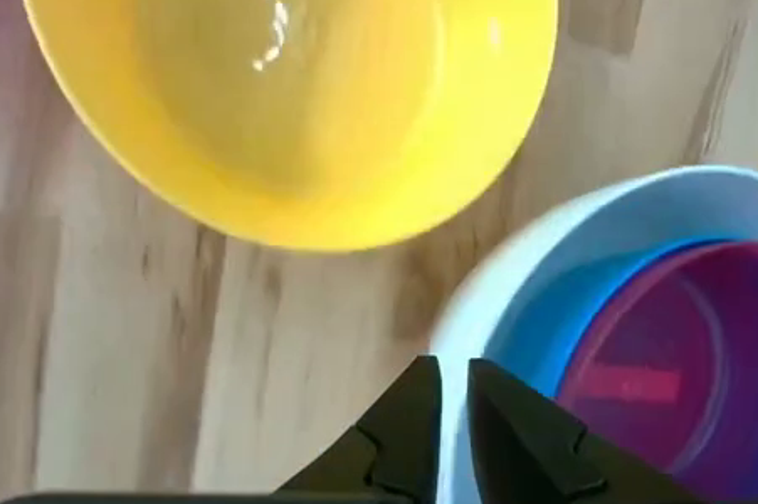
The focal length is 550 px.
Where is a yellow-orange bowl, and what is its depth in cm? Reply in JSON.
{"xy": [315, 113], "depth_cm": 17.1}
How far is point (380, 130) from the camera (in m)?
0.178
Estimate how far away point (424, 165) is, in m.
0.168
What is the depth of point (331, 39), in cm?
17.1
